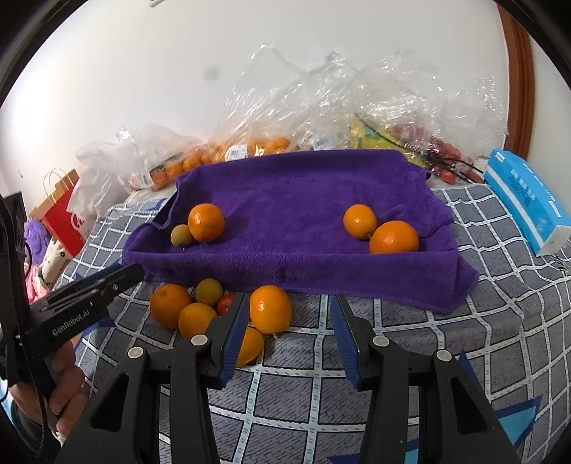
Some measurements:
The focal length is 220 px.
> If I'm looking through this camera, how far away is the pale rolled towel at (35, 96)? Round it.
No pale rolled towel in view, so I can't say.
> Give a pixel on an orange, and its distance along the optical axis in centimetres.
(206, 222), 22 centimetres
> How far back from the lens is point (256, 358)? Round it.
14 centimetres
